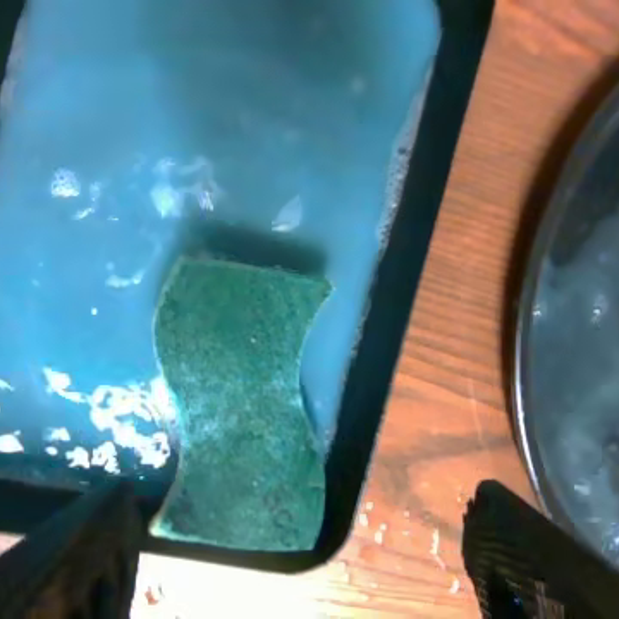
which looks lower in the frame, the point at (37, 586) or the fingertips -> the point at (37, 586)
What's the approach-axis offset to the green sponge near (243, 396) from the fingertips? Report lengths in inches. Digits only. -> 4.8
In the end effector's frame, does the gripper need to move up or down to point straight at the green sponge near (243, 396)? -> down
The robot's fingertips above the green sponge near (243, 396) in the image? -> no
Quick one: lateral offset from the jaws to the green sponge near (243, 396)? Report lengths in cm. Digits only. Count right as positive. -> -2.5
